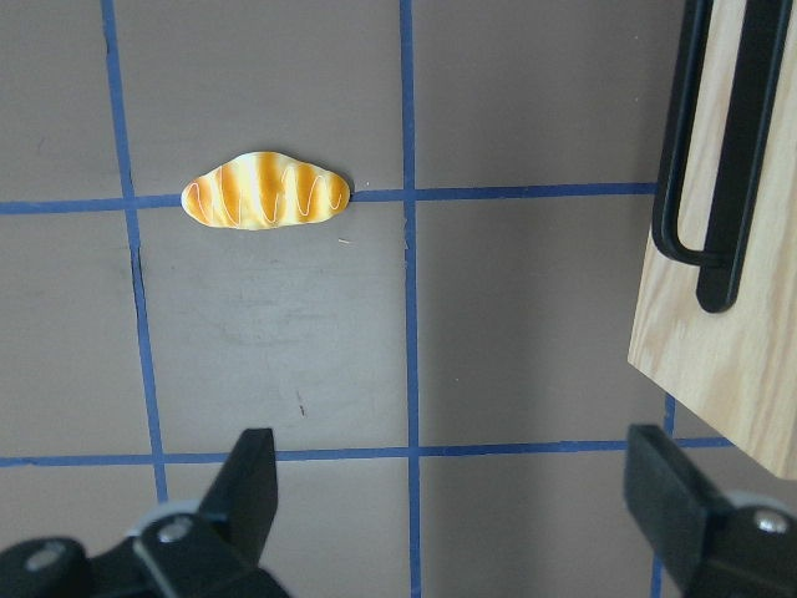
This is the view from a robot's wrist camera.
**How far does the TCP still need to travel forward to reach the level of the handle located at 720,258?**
5.6 inches

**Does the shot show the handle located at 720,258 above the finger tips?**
yes

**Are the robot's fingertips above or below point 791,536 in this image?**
above

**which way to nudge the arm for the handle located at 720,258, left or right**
right

